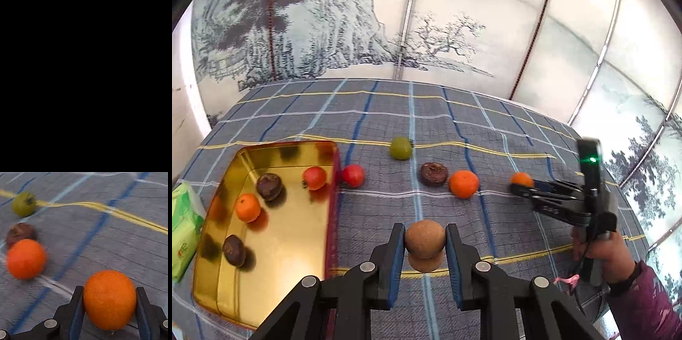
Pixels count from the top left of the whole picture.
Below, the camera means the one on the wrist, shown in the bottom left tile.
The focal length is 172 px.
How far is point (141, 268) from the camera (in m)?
0.155
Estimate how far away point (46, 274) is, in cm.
15.9
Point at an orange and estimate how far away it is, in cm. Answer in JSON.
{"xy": [109, 299], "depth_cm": 9.7}
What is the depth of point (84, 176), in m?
0.297
